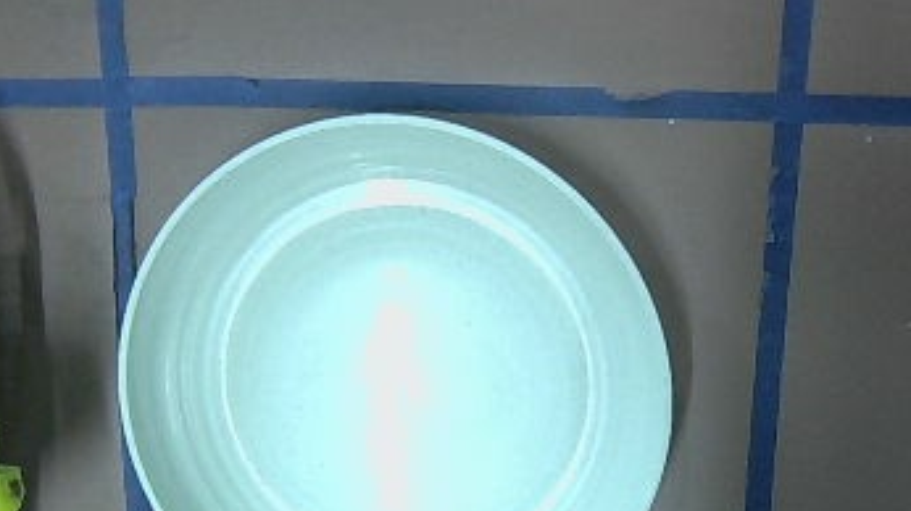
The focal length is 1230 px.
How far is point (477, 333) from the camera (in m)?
0.445
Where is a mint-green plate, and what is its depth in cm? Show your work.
Position in the image: (396, 359)
Edge pixels: (119, 388), (670, 388)
Apparent span = 670 - 119 = 551 px
True span ≈ 19.7 cm
Depth = focal length × true span / apparent span = 1230 × 19.7 / 551 = 44.0 cm
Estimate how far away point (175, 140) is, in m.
0.443
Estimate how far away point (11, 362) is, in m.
0.468
